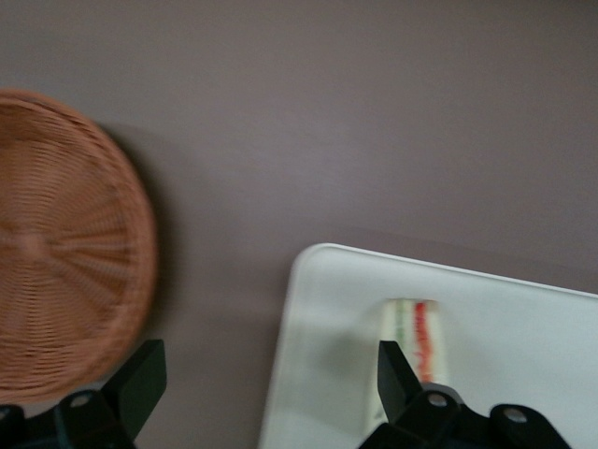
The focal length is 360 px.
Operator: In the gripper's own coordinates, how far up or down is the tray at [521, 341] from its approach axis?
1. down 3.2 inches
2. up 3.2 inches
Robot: 1. down 3.2 inches
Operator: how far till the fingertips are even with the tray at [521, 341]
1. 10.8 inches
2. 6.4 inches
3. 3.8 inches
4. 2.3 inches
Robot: 2. 6.4 inches
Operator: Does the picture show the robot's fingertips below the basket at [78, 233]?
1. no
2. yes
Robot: 2. yes
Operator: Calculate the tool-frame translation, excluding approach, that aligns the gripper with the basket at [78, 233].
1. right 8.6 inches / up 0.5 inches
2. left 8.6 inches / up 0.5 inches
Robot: 2. left 8.6 inches / up 0.5 inches
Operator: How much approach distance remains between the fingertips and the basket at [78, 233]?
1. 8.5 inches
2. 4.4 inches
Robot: 1. 8.5 inches
